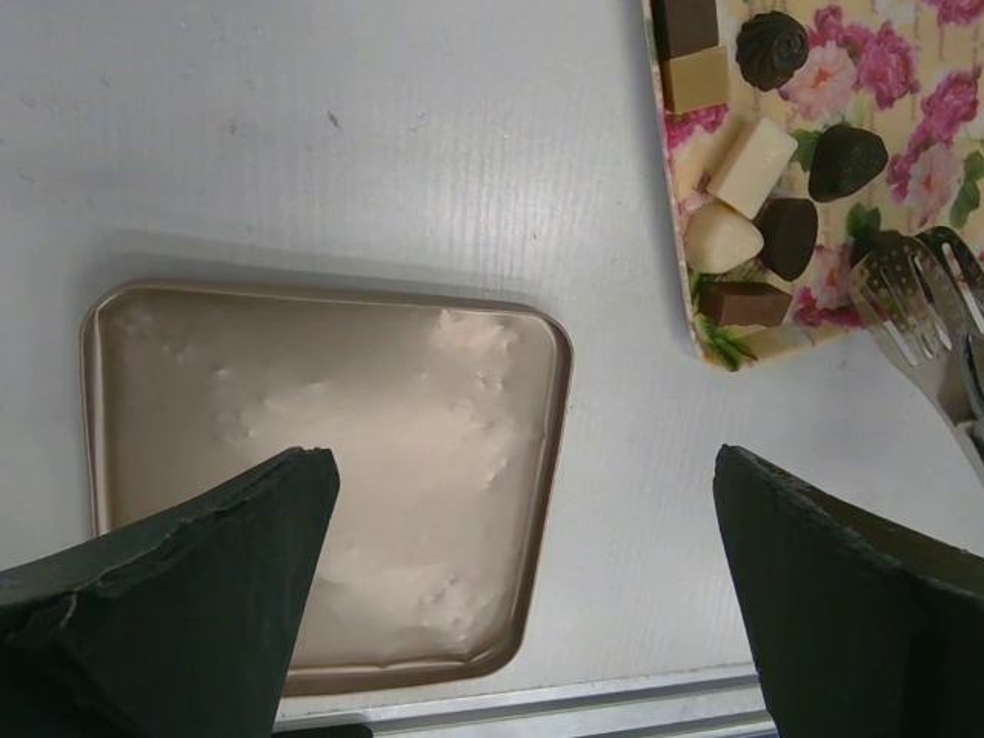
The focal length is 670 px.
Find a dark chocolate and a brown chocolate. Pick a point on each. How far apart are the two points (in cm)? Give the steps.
Dark chocolate: pixel (849, 162), depth ≈ 28.6 cm
Brown chocolate: pixel (740, 303), depth ≈ 29.0 cm
Offset across the image ≈ 7.7 cm
Depth offset = 29.0 − 28.6 = 0.4 cm
Total distance = √(offset across the image² + depth offset²) = √(7.7² + 0.4²) = 7.7 cm
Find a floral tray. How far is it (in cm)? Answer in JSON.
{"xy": [944, 73], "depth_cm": 30.3}
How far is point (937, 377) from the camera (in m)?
0.289
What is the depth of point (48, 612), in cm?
6.3
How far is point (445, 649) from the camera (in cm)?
32.8
